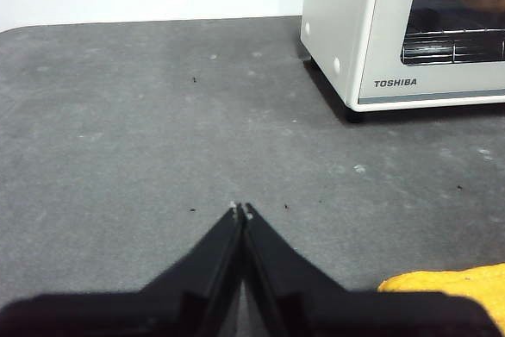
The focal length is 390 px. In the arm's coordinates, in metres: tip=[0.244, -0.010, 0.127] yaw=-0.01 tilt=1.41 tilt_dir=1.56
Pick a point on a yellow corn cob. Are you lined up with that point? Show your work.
Yellow corn cob: pixel (485, 283)
Going straight down, the gripper lands: below the image
Offset right in the image ~ 0.127 m
Offset up in the image ~ 0.047 m
Image right, in the arm's axes = (cos(yaw), sin(yaw)) = (cos(-0.01), sin(-0.01)) = (1.000, -0.010)
Image up, in the arm's axes = (-sin(yaw), cos(yaw)) = (0.010, 1.000)
Move = offset right * image right + offset up * image up = 0.127 * (1.000, -0.010) + 0.047 * (0.010, 1.000) = (0.127, 0.046) m
Target = tip + move = (0.244, -0.010) + (0.127, 0.046) = (0.371, 0.036) m
Distance to move = sqrt(0.127**2 + 0.046**2) = 0.135 m
Lined up (within 0.02 m)? 0.135 >= 0.02, so no
